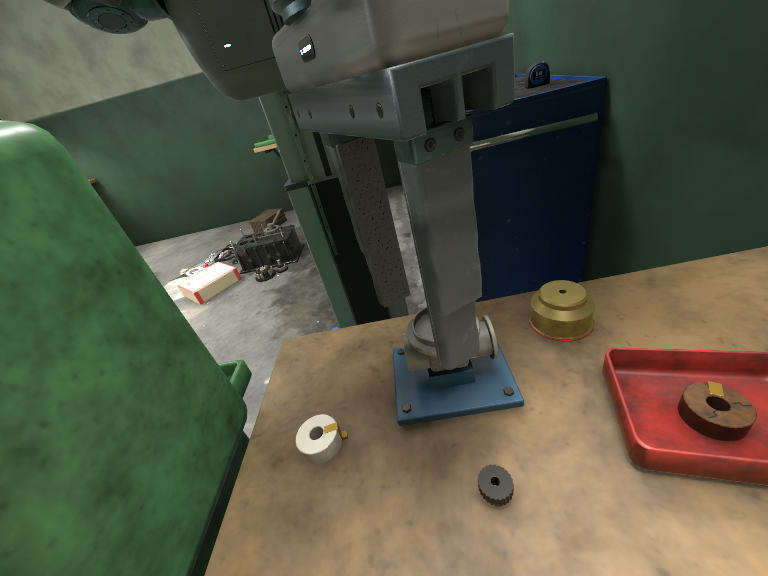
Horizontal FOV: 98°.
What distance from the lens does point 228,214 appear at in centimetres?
387.6

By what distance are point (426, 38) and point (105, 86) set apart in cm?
444.6

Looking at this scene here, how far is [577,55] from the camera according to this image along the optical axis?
1.035 meters

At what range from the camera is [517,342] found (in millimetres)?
378

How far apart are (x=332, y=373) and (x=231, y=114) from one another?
3.732 metres

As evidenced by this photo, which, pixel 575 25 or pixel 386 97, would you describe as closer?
pixel 386 97

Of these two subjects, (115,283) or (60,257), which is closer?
(60,257)

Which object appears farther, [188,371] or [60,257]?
[188,371]

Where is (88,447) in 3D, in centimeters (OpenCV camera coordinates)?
(-23.0, 12.4, 26.0)

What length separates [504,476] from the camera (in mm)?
253

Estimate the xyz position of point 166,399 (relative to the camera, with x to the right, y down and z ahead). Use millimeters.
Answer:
(-223, 115, 343)

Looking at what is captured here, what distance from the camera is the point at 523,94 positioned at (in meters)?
1.042

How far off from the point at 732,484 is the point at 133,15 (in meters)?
0.922

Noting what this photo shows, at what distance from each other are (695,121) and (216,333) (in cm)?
227.5

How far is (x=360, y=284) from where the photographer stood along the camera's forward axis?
1.029 m

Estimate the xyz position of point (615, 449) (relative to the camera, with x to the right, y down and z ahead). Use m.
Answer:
(0.184, 0.128, 0.265)

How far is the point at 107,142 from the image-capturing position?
11.231 feet

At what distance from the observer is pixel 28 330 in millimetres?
236

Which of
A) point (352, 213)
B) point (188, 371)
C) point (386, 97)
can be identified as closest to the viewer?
point (386, 97)

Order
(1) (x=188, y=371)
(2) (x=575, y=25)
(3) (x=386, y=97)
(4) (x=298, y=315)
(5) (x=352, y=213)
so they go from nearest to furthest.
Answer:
1. (3) (x=386, y=97)
2. (5) (x=352, y=213)
3. (1) (x=188, y=371)
4. (2) (x=575, y=25)
5. (4) (x=298, y=315)

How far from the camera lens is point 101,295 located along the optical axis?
29.5cm

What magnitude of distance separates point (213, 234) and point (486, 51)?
4194mm

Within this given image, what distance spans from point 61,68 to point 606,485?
4.742 m
